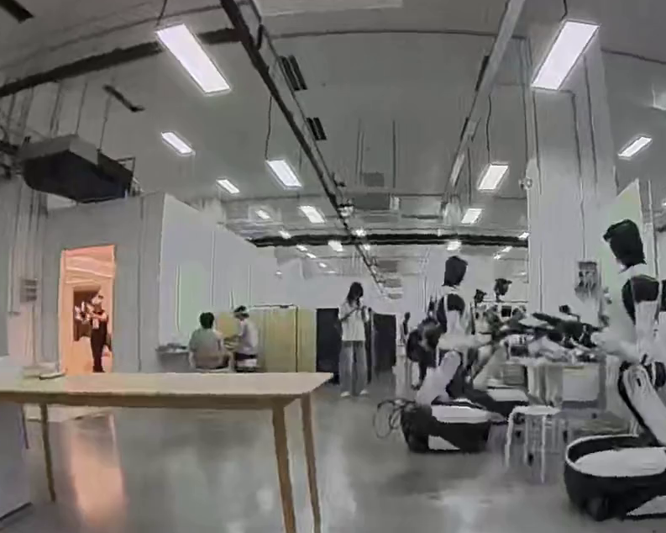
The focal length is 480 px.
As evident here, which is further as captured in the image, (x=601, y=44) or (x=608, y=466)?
(x=601, y=44)

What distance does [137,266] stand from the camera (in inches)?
272.58

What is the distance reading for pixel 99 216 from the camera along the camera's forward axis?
7.19 metres

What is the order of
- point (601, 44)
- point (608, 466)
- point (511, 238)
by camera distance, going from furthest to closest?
point (511, 238) > point (601, 44) > point (608, 466)

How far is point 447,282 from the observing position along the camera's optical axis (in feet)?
12.24

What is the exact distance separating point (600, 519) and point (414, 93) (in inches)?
285.23

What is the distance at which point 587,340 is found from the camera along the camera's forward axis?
1.98 m

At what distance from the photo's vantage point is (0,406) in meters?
2.08

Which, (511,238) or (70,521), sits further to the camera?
(511,238)

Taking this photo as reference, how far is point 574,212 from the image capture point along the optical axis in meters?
5.48

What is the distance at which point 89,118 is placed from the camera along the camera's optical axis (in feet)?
25.03

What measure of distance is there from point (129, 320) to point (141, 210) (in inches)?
64.90

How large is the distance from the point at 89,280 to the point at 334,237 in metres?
4.23

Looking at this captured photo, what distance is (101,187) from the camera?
679.2 cm

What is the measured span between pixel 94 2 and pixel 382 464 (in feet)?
20.82

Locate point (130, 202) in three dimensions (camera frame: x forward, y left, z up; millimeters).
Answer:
(7126, 3143, 1086)

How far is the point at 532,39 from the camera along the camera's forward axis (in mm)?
5893

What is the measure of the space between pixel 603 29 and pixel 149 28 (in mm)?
5892

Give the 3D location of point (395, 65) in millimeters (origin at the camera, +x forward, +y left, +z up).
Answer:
(7139, -868, 3168)

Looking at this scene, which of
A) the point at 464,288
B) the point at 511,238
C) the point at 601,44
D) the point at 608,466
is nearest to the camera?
the point at 608,466

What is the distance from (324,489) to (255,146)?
7.58 m

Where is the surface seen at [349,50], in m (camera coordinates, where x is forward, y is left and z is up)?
(6.860, -0.148, 3.261)

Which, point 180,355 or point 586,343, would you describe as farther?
point 180,355
